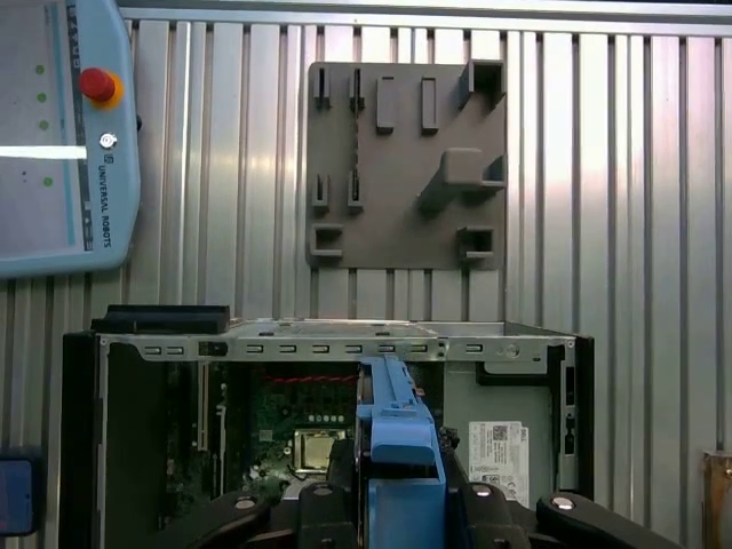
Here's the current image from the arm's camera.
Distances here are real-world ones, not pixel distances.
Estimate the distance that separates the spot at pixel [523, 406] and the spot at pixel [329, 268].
9.4 inches
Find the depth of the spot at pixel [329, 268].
Around 18.7 inches.
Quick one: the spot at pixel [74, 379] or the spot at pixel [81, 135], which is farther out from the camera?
The spot at pixel [81, 135] lies farther out.
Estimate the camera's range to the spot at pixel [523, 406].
The depth is 12.6 inches.
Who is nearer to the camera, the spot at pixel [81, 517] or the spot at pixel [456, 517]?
Closer: the spot at pixel [456, 517]
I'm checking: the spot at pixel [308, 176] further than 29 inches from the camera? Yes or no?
no
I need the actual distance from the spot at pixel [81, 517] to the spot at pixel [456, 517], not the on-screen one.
My estimate is 11.9 inches.
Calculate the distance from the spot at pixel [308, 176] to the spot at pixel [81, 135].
I get 8.8 inches.
